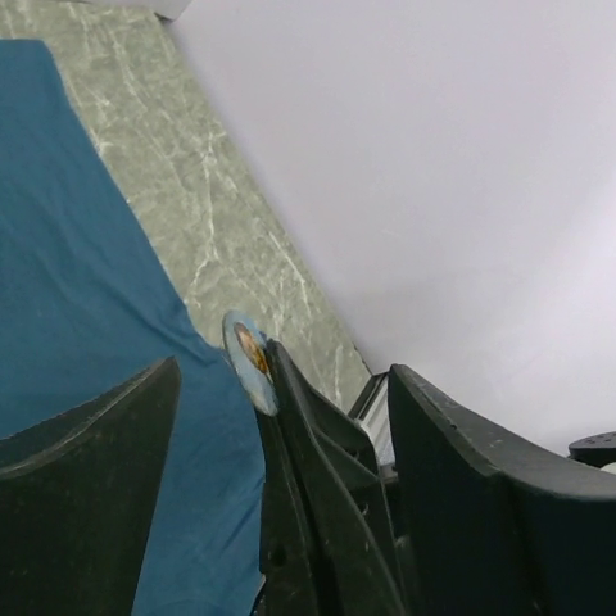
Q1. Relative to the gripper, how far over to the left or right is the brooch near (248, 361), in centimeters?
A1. left by 1.4 centimeters

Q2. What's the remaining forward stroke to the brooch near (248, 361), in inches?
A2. 0.9 inches

